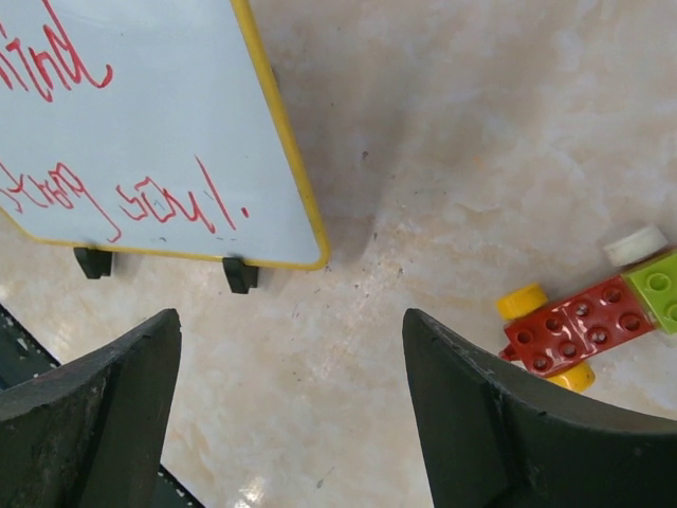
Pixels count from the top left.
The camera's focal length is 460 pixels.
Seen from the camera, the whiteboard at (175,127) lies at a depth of 23.8cm.
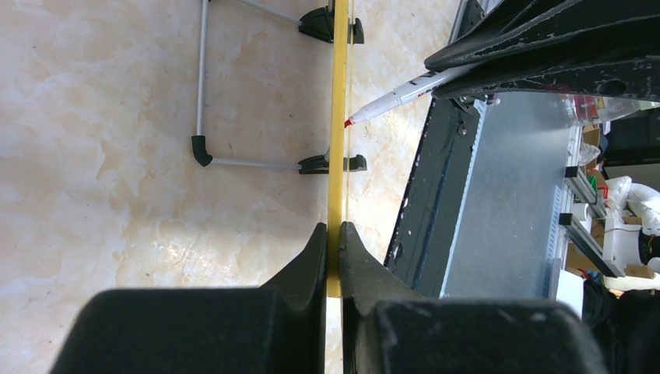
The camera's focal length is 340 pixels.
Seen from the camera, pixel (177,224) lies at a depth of 26.7cm.
